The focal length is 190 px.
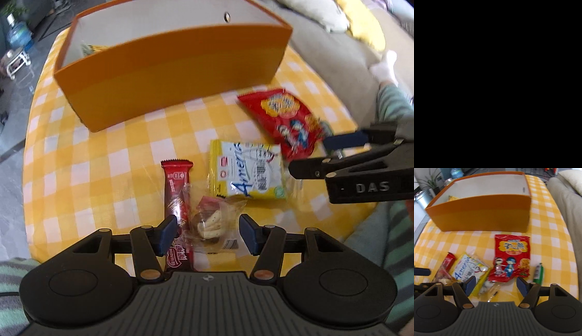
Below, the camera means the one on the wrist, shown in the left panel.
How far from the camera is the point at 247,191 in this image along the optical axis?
0.617 feet

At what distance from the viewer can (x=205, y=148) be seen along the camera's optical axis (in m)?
0.236

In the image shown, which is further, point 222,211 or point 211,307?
point 222,211

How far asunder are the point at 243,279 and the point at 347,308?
3.8 centimetres

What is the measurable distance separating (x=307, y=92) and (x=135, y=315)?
0.370 m

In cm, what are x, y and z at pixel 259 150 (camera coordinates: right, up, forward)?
(5.5, 2.4, 20.4)

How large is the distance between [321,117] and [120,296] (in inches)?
13.35

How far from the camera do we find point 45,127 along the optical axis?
22.8 centimetres

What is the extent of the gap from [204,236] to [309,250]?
0.310 ft

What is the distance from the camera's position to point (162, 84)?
212mm

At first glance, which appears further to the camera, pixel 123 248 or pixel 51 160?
pixel 51 160

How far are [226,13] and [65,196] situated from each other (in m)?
0.437

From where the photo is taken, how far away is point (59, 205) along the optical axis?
0.191m

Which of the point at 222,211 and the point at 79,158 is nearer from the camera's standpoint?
the point at 222,211

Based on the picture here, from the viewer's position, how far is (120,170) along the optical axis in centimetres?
21.6

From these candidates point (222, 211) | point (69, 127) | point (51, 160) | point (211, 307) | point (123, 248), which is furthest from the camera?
point (69, 127)

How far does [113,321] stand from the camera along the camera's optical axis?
36 millimetres

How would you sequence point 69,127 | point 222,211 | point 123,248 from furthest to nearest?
1. point 69,127
2. point 222,211
3. point 123,248

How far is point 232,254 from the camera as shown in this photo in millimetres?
192

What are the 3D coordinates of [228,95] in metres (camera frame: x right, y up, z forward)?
(0.030, 0.116, 0.271)

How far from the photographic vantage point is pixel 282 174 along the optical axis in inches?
7.82

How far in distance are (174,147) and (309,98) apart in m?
0.245

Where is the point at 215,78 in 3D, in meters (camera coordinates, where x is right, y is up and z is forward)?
(0.010, 0.127, 0.236)
